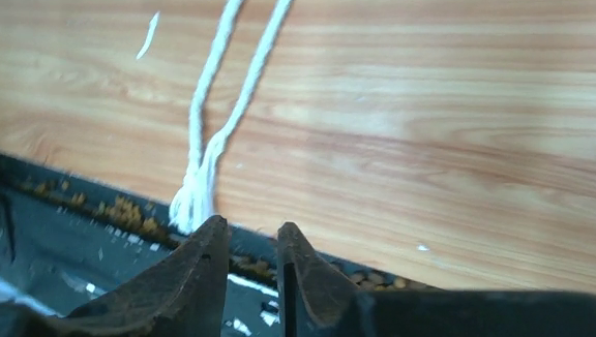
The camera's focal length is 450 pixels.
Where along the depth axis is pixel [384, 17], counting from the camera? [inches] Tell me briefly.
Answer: I'd estimate 7.8 inches.
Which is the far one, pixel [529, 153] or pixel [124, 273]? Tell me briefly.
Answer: That's pixel [124, 273].
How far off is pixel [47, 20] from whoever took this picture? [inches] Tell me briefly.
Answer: 12.5 inches.
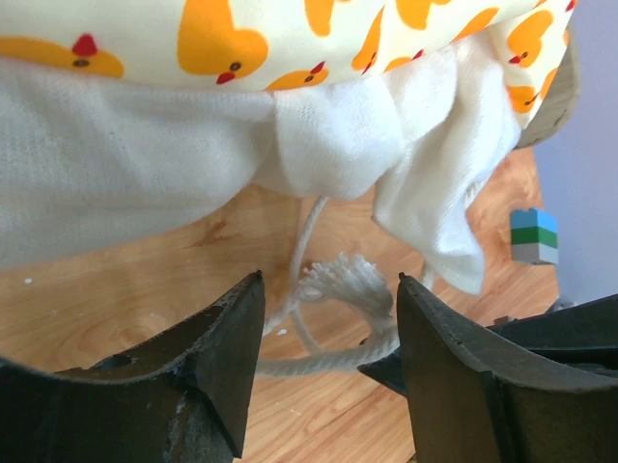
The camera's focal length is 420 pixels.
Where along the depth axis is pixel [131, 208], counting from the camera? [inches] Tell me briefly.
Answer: I'd estimate 3.7 inches.
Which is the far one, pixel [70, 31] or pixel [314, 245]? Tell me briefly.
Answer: That's pixel [314, 245].
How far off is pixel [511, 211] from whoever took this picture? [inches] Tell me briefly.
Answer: 19.2 inches.
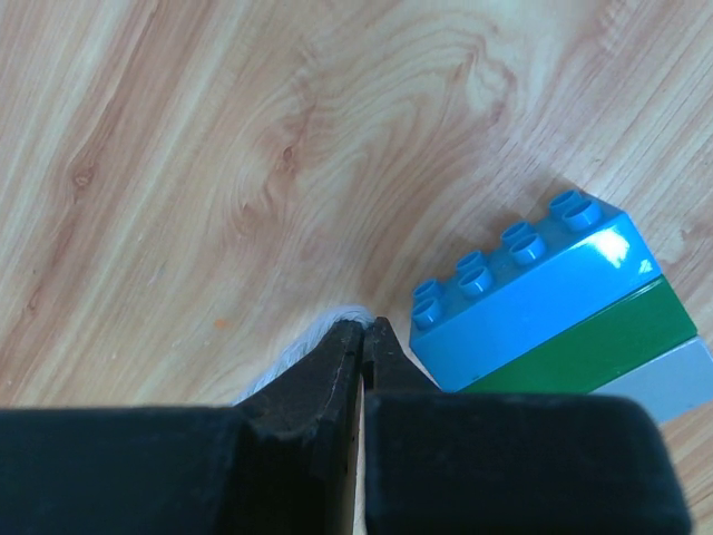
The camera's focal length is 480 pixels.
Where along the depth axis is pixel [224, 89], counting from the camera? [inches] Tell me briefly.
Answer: I'd estimate 5.7 inches.
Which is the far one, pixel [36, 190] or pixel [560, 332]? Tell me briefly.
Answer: That's pixel [36, 190].
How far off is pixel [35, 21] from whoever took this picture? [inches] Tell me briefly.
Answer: 5.8 inches.
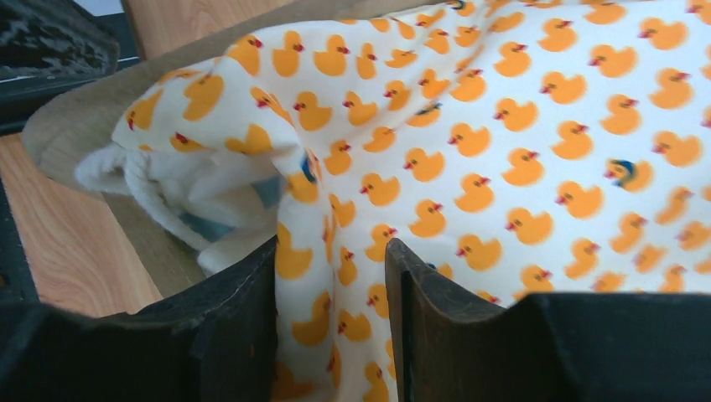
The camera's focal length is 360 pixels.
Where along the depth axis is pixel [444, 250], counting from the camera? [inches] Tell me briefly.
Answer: I'd estimate 5.8 inches.
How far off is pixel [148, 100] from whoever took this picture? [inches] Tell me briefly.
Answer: 4.3 inches.
